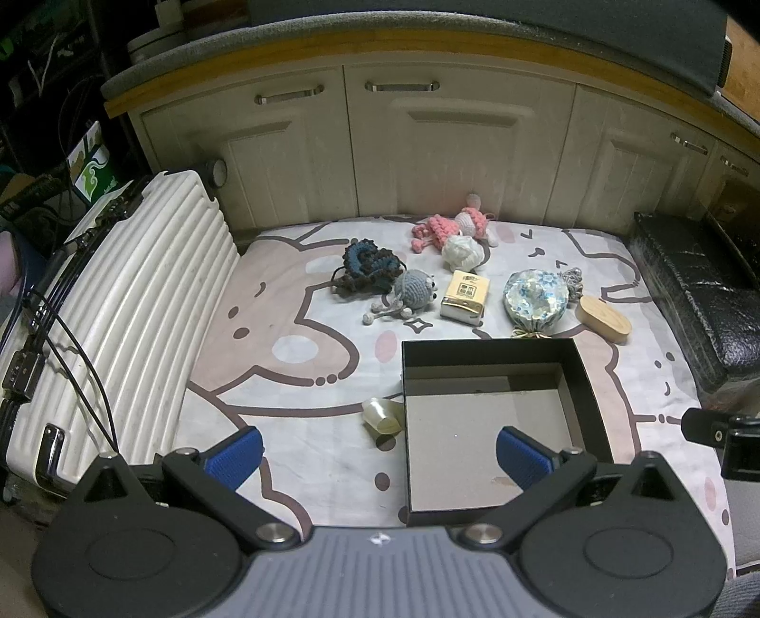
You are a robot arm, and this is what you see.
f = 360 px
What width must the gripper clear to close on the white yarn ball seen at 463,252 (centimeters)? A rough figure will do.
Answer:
About 6 centimeters, judging by the image.
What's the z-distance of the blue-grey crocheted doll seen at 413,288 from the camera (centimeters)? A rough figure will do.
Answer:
45 centimeters or so.
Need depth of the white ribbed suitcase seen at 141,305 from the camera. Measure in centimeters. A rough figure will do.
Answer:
Somewhere near 34 centimeters.
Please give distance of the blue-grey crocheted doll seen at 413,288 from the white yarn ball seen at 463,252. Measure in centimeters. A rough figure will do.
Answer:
About 11 centimeters.
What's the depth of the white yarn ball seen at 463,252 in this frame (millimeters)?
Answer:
I'd say 490 millimeters.
